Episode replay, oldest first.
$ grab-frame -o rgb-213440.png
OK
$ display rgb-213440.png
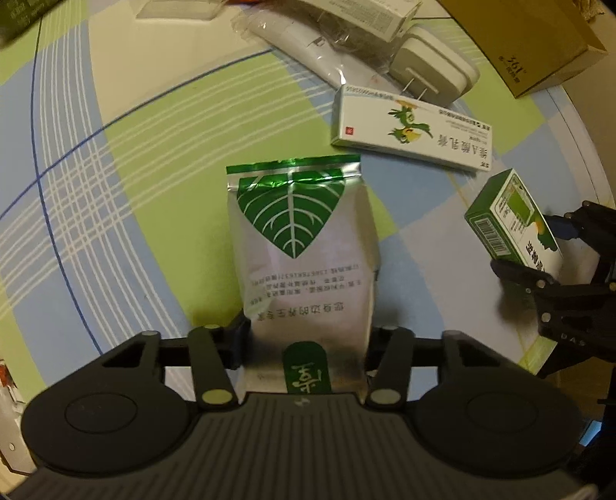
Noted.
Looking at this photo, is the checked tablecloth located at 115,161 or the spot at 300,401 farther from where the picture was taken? checked tablecloth located at 115,161
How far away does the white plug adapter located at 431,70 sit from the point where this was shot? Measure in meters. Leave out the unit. 0.166
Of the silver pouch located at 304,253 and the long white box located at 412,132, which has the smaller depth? silver pouch
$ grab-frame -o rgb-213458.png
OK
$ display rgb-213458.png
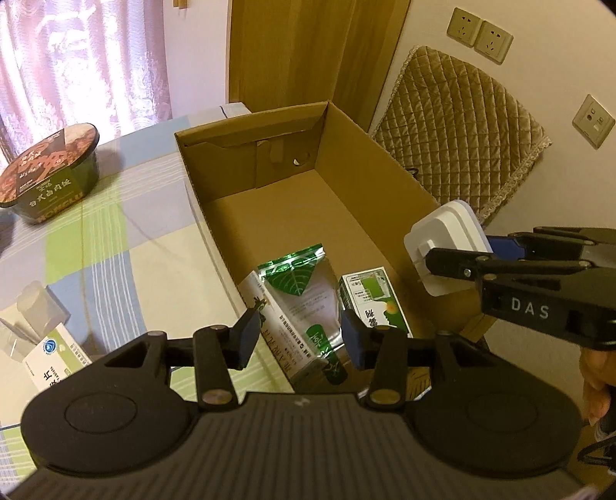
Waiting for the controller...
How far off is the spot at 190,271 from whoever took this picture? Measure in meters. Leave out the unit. 0.338
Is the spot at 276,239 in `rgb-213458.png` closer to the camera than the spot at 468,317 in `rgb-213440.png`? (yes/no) No.
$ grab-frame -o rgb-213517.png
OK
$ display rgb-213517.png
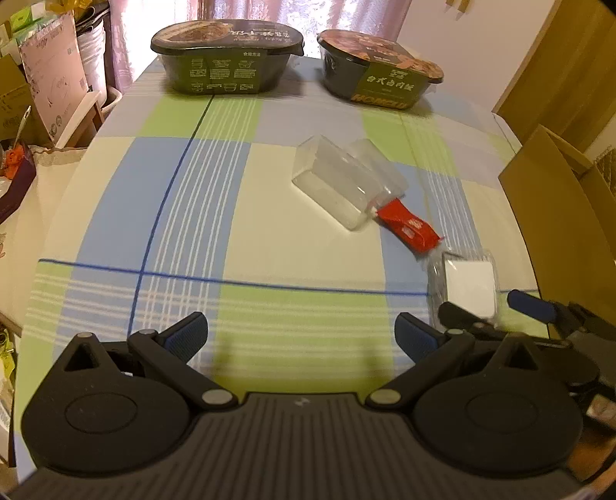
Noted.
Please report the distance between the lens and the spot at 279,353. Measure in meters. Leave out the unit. 0.218
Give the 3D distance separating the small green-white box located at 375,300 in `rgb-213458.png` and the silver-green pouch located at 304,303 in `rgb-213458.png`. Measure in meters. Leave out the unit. 0.086
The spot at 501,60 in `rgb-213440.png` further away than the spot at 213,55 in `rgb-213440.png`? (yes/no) Yes.
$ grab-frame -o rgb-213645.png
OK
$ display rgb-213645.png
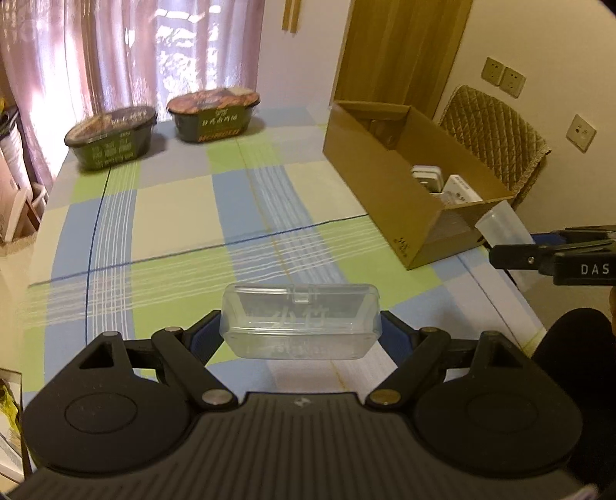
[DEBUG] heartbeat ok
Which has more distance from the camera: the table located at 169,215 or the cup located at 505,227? table
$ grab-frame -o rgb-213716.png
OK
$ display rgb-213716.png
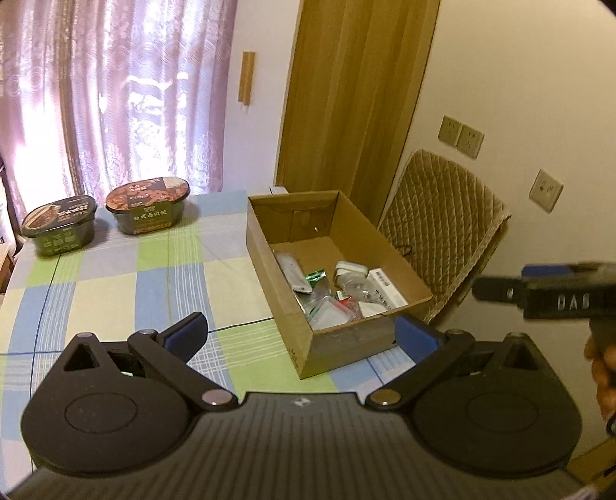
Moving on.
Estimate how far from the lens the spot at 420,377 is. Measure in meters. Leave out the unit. 0.068
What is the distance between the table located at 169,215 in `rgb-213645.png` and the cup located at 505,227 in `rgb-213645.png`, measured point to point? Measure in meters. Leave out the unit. 0.447
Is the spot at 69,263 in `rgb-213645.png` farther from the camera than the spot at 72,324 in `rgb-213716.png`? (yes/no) No.
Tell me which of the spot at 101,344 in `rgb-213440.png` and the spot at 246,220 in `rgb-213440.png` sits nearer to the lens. spot at 246,220 in `rgb-213440.png`
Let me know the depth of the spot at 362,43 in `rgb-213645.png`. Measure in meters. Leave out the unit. 0.681
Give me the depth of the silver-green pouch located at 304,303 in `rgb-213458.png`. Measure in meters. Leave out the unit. 0.284
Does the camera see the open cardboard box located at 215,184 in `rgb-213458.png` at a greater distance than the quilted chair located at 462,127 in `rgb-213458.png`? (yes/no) No.
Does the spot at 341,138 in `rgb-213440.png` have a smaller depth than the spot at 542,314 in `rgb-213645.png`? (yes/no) Yes.
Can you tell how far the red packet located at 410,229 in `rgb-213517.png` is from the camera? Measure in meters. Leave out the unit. 0.277
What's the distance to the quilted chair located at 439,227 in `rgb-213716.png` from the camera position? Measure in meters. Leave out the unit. 0.848
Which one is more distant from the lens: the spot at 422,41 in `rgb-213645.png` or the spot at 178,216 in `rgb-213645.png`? spot at 422,41 in `rgb-213645.png`
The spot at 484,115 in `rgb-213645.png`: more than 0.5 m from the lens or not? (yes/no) Yes.
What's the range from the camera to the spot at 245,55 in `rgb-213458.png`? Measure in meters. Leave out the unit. 0.484
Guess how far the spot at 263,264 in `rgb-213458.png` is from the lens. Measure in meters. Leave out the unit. 0.351
